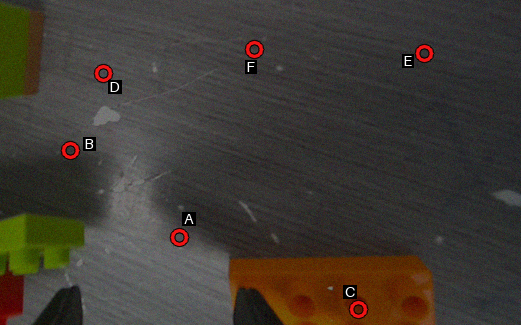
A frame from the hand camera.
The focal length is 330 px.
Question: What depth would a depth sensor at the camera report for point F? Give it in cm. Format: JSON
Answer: {"estimate_cm": 11.4}

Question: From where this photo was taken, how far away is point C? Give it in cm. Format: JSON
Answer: {"estimate_cm": 12.6}

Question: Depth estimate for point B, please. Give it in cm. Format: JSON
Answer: {"estimate_cm": 12.2}

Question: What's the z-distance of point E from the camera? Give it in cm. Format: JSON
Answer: {"estimate_cm": 11.5}

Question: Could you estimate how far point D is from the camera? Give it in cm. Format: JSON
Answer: {"estimate_cm": 11.5}

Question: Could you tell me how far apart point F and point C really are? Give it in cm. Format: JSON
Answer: {"estimate_cm": 8.6}

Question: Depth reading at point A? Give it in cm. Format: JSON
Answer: {"estimate_cm": 13.2}

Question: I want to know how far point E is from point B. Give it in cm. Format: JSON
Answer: {"estimate_cm": 12.9}

